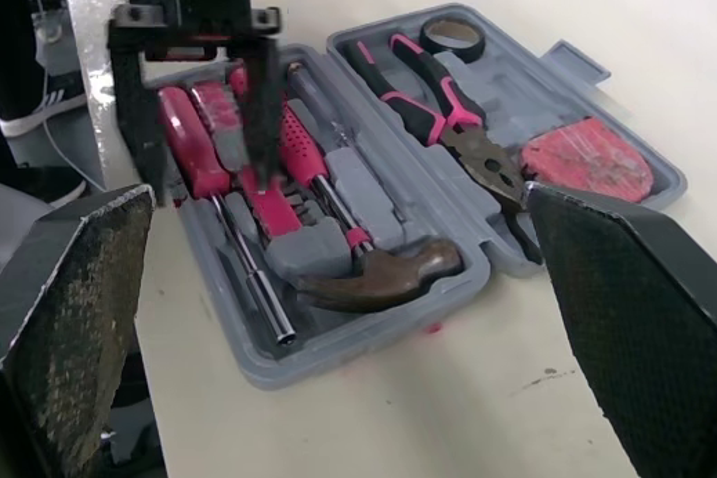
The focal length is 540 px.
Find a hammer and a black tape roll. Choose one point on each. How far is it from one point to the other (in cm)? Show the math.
Hammer: pixel (390, 279), depth ≈ 23.7 cm
Black tape roll: pixel (445, 33), depth ≈ 37.3 cm
Offset in the image plane ≈ 15.7 cm
Depth offset = 37.3 − 23.7 = 13.6 cm
Distance = √(offset in the image plane² + depth offset²) = √(15.7² + 13.6²) = 20.8 cm
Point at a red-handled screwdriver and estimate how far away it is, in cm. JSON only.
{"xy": [187, 137], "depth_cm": 29.2}
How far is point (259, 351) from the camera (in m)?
0.217
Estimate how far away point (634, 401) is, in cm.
7.1
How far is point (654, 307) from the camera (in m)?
0.066
